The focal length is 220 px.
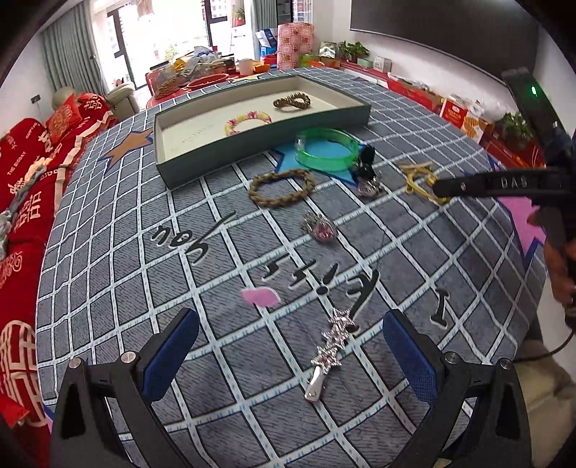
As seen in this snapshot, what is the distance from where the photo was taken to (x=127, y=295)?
14.6 centimetres

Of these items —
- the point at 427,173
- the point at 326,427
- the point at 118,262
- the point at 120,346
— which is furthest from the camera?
the point at 427,173

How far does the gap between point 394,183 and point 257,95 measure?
0.318 metres

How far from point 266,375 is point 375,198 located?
0.172 m

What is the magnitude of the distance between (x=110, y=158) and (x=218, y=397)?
416mm

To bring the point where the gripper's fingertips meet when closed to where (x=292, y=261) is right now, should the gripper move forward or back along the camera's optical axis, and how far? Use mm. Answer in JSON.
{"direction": "forward", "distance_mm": 30}

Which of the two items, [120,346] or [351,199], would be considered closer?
[120,346]

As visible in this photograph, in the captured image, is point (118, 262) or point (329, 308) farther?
point (118, 262)

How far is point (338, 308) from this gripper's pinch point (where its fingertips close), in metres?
0.033

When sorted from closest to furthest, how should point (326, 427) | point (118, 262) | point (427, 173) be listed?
point (326, 427), point (118, 262), point (427, 173)

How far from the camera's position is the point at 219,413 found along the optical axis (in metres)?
0.101

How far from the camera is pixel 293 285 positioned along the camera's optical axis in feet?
0.491

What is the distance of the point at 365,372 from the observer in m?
0.115

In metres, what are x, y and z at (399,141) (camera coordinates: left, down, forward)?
(-0.153, -0.147, 0.259)

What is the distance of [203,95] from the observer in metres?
0.307

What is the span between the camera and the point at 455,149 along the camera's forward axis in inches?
10.41

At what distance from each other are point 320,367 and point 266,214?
4.96 inches

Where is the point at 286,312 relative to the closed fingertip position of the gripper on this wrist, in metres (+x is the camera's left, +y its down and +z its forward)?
(0.002, 0.008, 0.008)

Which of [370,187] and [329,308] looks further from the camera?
[370,187]

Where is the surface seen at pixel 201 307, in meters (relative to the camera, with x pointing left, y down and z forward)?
(0.062, 0.043, 0.142)

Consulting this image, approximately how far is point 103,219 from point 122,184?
0.200 ft

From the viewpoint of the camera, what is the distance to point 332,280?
0.151m

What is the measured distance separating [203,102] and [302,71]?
14.56 inches

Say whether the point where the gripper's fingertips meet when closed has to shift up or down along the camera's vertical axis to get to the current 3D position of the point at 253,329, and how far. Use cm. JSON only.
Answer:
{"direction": "down", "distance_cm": 1.8}

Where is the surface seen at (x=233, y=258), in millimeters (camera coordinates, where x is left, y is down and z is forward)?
(43, 9, 163)

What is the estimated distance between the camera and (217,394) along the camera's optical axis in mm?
108

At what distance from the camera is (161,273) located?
157 millimetres
